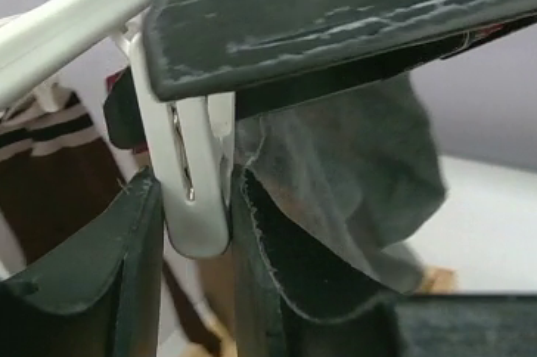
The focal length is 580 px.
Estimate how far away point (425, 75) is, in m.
0.833
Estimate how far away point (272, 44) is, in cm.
8.5
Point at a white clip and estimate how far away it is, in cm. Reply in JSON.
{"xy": [188, 132], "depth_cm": 12.8}
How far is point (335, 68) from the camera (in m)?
0.156
